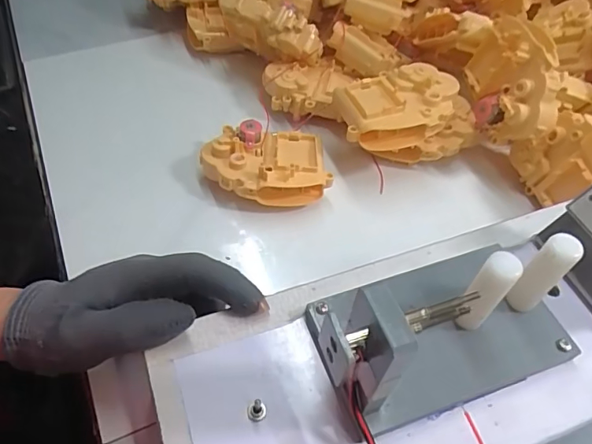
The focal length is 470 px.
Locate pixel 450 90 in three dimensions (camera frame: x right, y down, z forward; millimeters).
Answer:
(124, -106, 385)

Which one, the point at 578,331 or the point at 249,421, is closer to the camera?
the point at 249,421

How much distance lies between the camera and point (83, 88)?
20.56 inches

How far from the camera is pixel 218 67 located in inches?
19.75

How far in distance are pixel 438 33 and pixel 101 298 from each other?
0.362 m

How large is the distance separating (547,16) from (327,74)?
0.207 metres

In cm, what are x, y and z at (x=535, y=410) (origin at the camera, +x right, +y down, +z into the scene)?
(11.5, 9.0, 23.0)

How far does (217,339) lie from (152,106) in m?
0.367

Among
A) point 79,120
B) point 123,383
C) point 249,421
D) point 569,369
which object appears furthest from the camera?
point 79,120

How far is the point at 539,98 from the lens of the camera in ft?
1.154

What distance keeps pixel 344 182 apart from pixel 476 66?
15.0cm

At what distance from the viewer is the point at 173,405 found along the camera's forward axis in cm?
22.1

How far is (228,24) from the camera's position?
452 mm

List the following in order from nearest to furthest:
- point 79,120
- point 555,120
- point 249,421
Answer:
point 249,421 → point 555,120 → point 79,120

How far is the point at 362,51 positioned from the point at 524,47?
131 millimetres

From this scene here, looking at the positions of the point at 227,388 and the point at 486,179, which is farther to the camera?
the point at 486,179

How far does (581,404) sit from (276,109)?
1.041 feet

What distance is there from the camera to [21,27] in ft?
1.759

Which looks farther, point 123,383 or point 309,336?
point 123,383

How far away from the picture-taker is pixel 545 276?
0.225 metres

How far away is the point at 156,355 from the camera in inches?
9.25

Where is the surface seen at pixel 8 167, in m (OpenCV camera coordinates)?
(-0.356, -0.068, 0.573)

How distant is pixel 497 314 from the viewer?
25.0 centimetres
